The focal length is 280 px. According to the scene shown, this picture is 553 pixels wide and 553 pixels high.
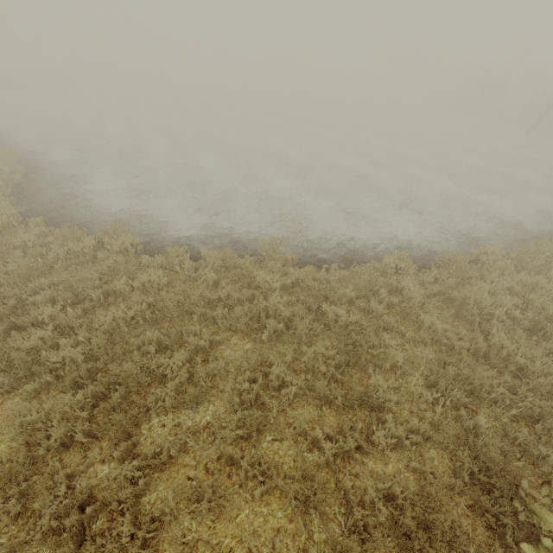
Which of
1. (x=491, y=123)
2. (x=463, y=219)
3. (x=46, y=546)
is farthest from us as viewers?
(x=491, y=123)

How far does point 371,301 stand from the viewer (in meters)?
5.48

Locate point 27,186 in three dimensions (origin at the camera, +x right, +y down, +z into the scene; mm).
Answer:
(-9368, -3393, 10391)

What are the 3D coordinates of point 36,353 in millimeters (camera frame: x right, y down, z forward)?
(-3926, 1266, 4527)

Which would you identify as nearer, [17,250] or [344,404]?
[344,404]

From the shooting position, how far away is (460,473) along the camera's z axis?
3457 mm

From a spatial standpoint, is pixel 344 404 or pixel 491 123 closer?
pixel 344 404

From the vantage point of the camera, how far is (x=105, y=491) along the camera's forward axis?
3.33 meters

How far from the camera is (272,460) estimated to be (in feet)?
11.1

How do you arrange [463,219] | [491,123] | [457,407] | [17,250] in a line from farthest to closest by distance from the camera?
[491,123], [463,219], [17,250], [457,407]

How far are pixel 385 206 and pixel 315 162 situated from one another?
5645mm

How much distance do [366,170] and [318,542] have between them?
551 inches

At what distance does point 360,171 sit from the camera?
44.4 feet

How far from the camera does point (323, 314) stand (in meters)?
5.70

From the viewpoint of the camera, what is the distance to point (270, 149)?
16078 millimetres

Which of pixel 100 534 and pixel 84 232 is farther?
pixel 84 232

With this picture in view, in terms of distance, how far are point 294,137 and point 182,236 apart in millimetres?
14031

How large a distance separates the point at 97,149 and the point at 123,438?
16.1 m

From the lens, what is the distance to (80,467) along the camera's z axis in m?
3.33

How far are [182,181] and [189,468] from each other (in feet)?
35.5
